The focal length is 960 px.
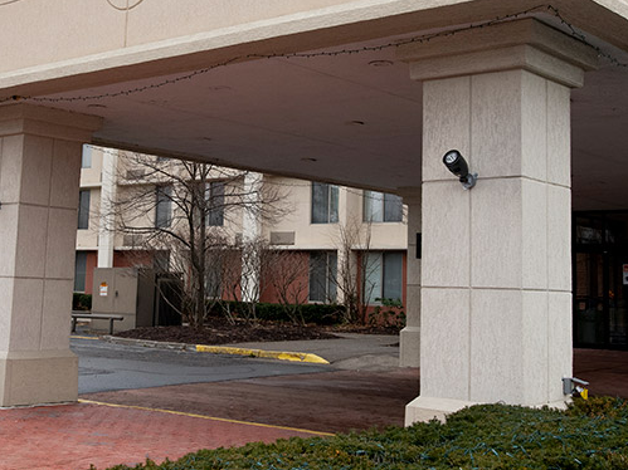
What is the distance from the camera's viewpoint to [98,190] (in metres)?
44.8

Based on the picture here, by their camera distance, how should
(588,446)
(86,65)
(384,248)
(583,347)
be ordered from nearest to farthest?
(588,446) < (86,65) < (583,347) < (384,248)

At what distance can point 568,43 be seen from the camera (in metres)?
8.49

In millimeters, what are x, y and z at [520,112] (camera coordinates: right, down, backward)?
(1729, -1036, -8129)

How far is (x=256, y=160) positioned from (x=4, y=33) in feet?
20.9

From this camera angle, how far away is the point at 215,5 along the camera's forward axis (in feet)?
30.5

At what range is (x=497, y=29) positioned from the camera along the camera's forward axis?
8147 millimetres

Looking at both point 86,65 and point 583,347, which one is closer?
point 86,65

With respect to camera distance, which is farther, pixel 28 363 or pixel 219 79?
pixel 28 363

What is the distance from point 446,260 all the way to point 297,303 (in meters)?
28.3

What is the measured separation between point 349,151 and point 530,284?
8032 millimetres

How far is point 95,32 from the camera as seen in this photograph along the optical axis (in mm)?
10349

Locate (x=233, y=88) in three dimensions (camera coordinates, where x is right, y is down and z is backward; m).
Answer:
(-0.92, -1.68, -10.90)

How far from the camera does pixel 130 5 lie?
1003 cm

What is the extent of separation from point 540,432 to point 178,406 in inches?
319

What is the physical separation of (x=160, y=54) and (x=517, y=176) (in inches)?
147

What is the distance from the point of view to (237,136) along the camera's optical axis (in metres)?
14.5

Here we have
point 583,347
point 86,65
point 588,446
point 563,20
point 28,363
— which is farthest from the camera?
point 583,347

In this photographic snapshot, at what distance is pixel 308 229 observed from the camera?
130ft

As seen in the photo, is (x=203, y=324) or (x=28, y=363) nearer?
(x=28, y=363)

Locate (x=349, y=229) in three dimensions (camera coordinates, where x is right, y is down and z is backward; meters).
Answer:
(1.32, -0.24, -36.98)

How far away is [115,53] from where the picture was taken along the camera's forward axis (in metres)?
9.99

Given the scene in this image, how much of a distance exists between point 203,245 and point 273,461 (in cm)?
2235
